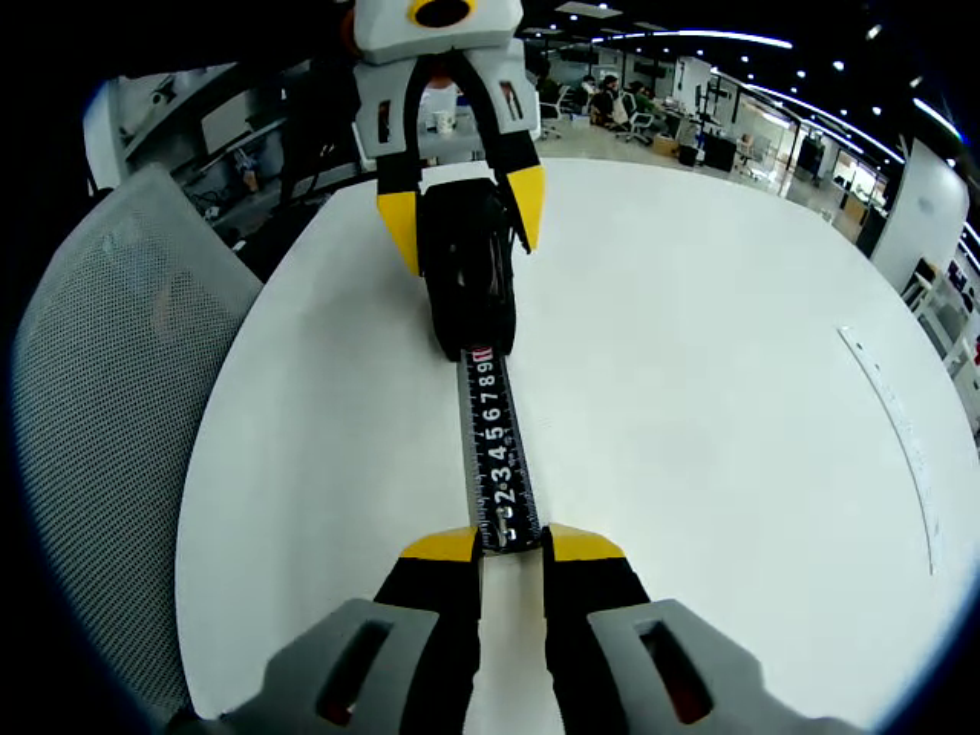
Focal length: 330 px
the tape measure at column 509, row 524 width (real) (m) ... 0.023
camera-to-tape measure at column 509, row 524 distance (m) ... 0.115
